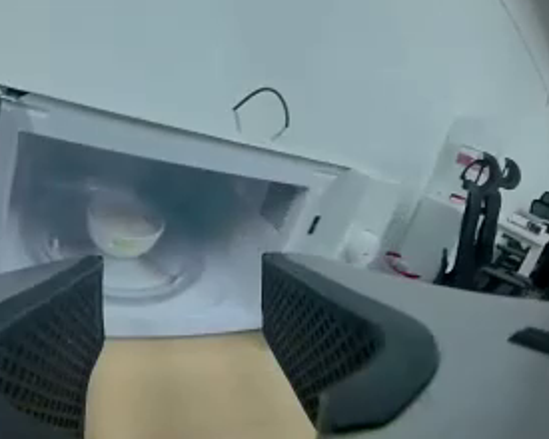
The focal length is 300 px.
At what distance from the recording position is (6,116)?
0.133 meters

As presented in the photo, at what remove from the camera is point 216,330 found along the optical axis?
0.376 meters

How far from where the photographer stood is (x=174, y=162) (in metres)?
0.226

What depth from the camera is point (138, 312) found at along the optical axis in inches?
12.06

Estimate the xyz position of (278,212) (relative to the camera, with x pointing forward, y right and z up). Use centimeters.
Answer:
(35.5, 0.5, 0.8)

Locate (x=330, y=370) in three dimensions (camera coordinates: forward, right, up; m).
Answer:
(0.080, 0.015, -0.038)

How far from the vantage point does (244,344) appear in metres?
0.391

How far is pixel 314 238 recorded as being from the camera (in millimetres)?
365

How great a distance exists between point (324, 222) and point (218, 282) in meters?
0.148

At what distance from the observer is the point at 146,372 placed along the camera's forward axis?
0.962 feet

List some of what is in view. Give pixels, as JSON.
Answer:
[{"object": "small pale bowl", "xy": [124, 232]}]

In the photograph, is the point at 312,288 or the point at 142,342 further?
the point at 142,342

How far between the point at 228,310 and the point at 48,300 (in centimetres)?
32.4

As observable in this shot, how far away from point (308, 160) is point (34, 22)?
634mm

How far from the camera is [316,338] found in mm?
84

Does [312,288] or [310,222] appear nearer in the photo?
[312,288]

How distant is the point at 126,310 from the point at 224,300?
11.8 cm

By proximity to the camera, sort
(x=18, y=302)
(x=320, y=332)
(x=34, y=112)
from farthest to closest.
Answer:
(x=34, y=112) → (x=320, y=332) → (x=18, y=302)
